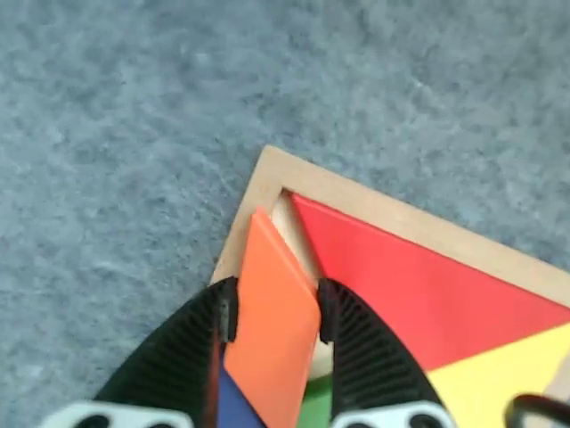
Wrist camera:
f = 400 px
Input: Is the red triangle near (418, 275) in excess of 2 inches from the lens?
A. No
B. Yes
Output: B.
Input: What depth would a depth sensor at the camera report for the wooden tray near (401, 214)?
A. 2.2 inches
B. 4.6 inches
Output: B.
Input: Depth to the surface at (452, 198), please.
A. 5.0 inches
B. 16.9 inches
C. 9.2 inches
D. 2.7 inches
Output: A.
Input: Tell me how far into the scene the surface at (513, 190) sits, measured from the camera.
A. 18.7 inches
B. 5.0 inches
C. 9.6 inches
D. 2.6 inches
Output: B.
